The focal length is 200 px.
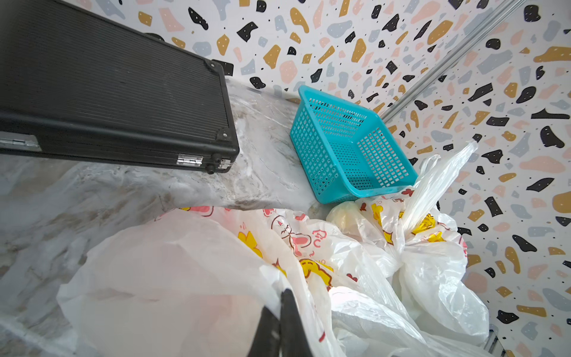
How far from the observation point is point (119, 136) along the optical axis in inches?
8.72

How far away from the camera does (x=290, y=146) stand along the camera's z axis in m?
0.477

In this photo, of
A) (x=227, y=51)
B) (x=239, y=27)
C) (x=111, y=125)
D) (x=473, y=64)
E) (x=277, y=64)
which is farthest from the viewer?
(x=473, y=64)

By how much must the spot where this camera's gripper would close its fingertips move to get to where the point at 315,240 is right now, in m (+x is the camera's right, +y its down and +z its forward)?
(0.039, 0.010, 0.141)

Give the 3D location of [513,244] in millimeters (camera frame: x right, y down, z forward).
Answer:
(637, 149, 549)

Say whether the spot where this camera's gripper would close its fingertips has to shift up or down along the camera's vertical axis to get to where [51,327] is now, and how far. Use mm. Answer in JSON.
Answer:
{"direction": "down", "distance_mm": 63}

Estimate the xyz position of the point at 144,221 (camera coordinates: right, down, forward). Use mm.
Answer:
(-169, 41, 244)

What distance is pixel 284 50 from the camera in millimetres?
479

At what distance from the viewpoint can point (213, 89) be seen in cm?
33.5

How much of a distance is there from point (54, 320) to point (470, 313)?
0.450m

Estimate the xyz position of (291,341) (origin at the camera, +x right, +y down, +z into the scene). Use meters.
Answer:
(0.003, 0.047, 0.064)

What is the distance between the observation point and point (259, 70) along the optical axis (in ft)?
1.650

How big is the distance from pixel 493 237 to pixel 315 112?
0.622 metres

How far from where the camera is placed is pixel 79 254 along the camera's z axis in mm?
201

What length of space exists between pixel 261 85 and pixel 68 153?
1.397 ft

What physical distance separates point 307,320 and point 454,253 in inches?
11.20

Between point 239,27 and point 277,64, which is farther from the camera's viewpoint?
point 277,64

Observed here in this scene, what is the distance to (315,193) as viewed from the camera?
1.403 ft

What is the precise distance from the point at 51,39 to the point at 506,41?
979mm

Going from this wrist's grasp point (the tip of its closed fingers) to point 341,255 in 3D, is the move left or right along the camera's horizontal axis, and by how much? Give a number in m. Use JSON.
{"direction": "right", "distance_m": 0.066}

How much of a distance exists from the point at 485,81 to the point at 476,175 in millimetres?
264

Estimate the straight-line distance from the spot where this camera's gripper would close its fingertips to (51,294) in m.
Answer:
0.228

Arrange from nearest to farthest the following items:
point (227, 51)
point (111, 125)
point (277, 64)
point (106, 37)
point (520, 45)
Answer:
point (111, 125) < point (106, 37) < point (227, 51) < point (277, 64) < point (520, 45)

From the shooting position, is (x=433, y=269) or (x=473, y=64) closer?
(x=433, y=269)

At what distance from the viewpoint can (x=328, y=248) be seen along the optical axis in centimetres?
23.1

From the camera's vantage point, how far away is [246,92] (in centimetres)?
48.2

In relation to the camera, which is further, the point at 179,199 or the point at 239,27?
the point at 239,27
